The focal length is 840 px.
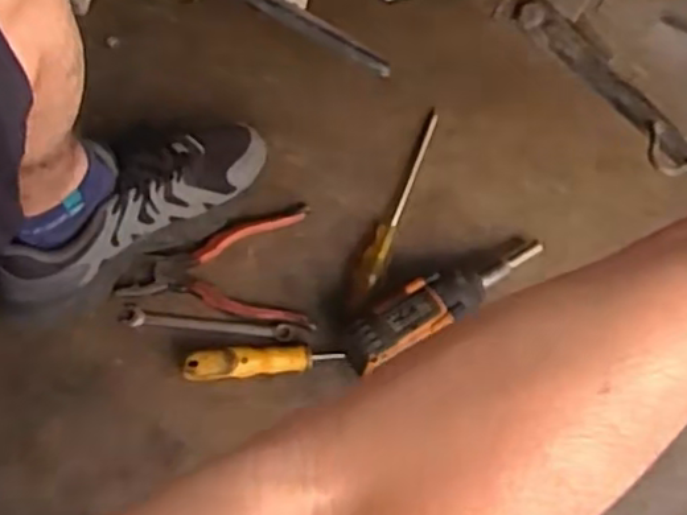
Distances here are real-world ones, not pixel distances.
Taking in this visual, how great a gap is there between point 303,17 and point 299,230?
202 millimetres

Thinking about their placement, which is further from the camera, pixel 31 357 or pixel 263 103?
pixel 263 103

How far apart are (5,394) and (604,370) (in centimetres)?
64.9

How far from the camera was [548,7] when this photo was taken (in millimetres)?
675

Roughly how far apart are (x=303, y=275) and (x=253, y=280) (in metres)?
0.048

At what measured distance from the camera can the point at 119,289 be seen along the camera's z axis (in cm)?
79.5

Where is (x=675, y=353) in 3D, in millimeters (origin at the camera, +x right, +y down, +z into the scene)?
(111, 32, 280)

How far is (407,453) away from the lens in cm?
27.4

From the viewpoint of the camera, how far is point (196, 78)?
88.6 centimetres

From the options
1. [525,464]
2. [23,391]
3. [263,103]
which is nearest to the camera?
[525,464]

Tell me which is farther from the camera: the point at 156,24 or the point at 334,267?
the point at 156,24

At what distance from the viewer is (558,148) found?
0.852 meters

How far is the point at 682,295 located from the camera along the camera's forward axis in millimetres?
287

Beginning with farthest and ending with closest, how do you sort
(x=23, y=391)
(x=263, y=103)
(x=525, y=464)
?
1. (x=263, y=103)
2. (x=23, y=391)
3. (x=525, y=464)

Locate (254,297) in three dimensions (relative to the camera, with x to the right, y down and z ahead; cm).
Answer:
(-8.4, 3.8, 79.3)

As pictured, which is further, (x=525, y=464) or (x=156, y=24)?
(x=156, y=24)

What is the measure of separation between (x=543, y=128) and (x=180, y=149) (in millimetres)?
369

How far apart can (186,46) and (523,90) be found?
0.362 metres

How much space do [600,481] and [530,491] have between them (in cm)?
2.6

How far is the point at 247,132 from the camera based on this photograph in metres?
0.817

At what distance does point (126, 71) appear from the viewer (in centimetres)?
90.6

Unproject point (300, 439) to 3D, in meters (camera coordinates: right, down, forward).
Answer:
(-0.015, 0.062, 0.287)

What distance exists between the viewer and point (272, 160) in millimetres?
856
